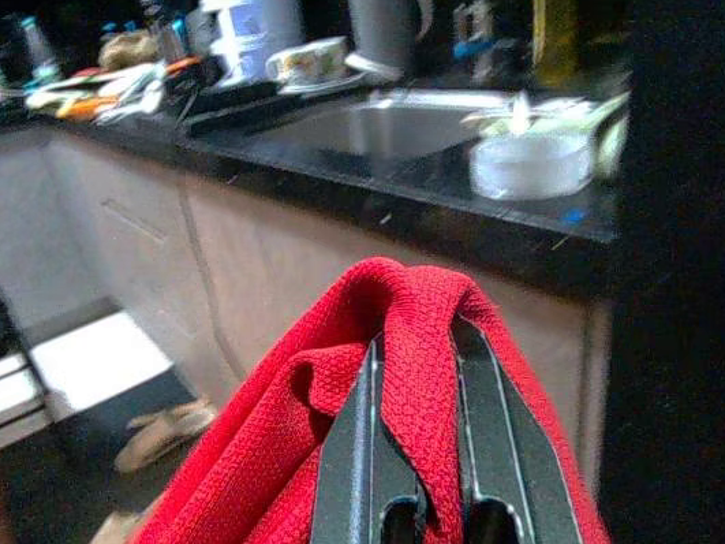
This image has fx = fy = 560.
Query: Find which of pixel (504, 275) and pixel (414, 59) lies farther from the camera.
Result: pixel (414, 59)
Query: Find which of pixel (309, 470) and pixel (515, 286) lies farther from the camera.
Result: pixel (515, 286)
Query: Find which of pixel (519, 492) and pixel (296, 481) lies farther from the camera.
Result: pixel (296, 481)
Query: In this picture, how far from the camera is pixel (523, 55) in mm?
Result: 885 mm
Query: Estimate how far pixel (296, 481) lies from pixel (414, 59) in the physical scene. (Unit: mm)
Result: 1024 mm
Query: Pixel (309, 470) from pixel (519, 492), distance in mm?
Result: 41 mm
